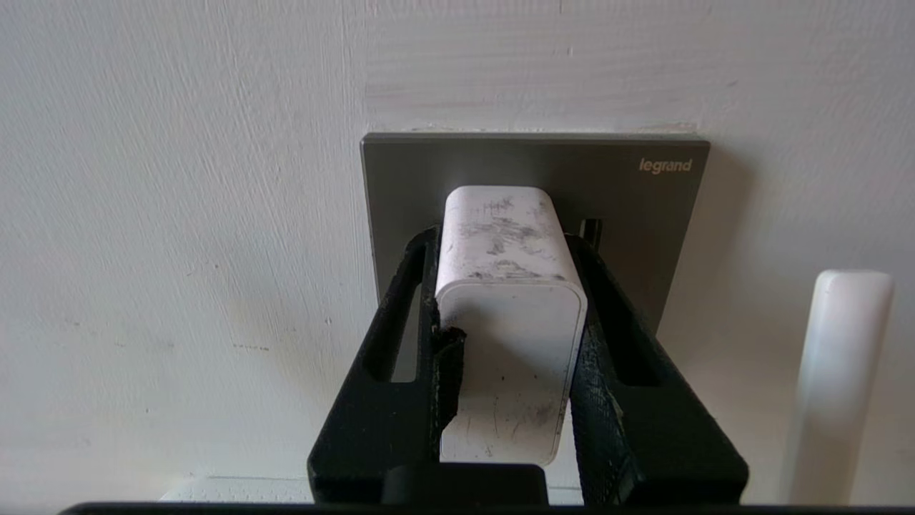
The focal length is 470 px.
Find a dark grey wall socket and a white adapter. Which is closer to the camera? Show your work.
Dark grey wall socket: at (643, 208), depth ≈ 12.3 cm
White adapter: at (503, 315), depth ≈ 9.2 cm
Depths: 9.2 < 12.3
Answer: white adapter
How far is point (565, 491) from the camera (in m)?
0.208
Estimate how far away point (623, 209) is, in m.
0.123
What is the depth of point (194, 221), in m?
0.137
